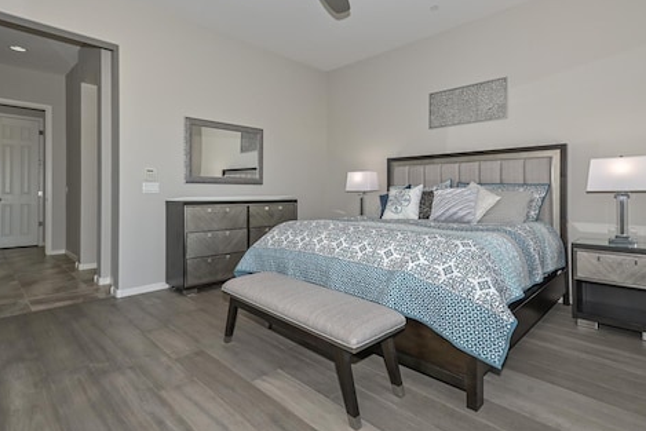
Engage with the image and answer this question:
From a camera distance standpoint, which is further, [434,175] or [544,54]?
[434,175]

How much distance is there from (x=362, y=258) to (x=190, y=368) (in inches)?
48.7

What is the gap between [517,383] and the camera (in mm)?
2008

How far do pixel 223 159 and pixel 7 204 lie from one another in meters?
4.90

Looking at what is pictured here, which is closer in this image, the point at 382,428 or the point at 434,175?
the point at 382,428

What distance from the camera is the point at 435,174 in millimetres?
4121

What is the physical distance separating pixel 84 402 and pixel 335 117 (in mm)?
4599

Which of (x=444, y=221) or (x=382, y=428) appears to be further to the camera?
(x=444, y=221)

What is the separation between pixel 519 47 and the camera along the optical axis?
347 centimetres

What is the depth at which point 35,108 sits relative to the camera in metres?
5.53

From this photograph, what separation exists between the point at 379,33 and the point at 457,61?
3.28 ft

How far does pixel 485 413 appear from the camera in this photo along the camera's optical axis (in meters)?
1.75

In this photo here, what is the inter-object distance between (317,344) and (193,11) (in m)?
3.72

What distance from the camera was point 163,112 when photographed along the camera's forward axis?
380cm

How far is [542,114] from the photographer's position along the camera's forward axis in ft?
11.2

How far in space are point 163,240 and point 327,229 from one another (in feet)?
7.28

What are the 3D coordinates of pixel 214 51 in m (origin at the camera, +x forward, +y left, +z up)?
(4.17, 1.32, 2.01)

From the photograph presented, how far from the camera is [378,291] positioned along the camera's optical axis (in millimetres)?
2089

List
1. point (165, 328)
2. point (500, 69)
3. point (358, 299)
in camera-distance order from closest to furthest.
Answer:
point (358, 299) → point (165, 328) → point (500, 69)

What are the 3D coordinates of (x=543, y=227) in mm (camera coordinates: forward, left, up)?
(3019, -1910, -97)

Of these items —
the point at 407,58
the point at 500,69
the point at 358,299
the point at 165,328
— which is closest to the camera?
the point at 358,299

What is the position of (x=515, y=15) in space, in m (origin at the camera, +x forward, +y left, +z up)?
(3.48, -2.01, 2.09)

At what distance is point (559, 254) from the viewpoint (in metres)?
3.09
